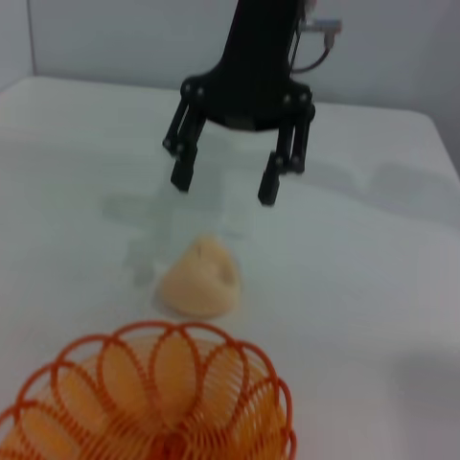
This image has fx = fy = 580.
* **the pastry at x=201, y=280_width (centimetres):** 5.3
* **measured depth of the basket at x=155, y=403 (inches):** 12.7
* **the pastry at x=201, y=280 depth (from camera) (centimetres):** 40.7
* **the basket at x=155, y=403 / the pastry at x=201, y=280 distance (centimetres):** 10.9
